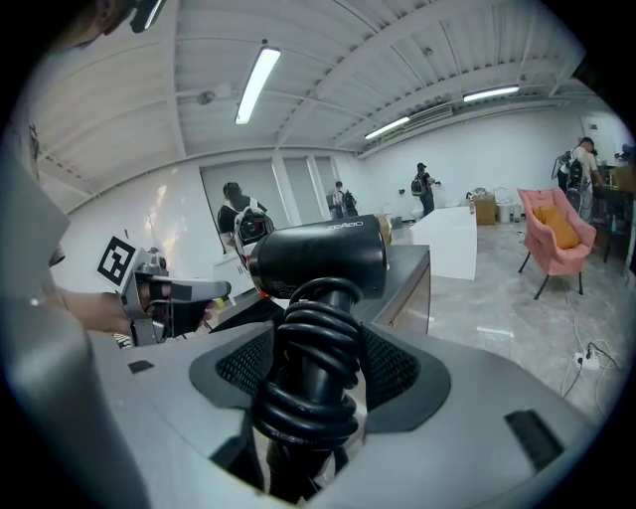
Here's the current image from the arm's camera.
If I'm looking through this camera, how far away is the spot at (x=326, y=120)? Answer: 2.629m.
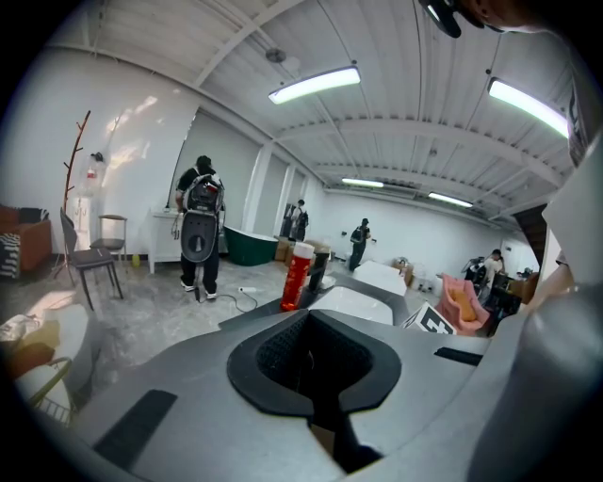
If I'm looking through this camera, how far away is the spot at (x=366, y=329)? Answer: 0.068m.
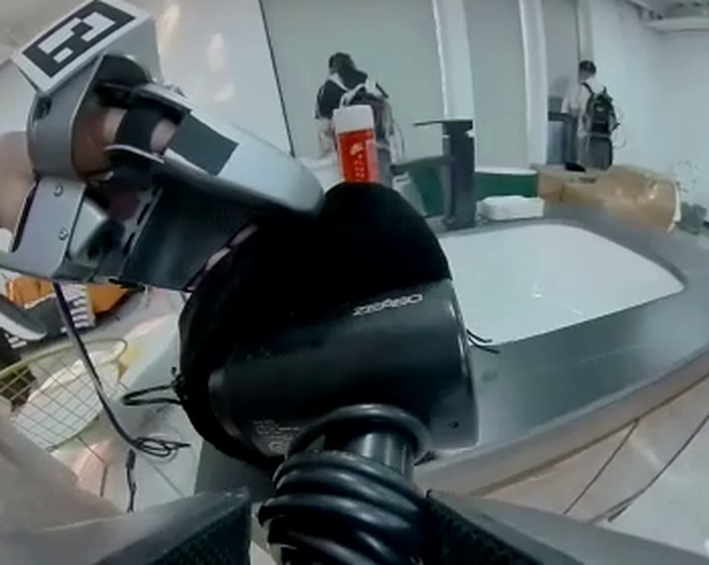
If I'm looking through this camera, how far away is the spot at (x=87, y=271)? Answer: 0.134m.
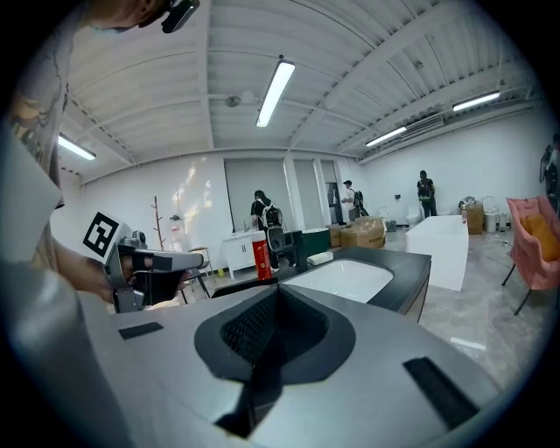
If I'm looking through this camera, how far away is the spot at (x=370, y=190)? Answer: 4.192m.
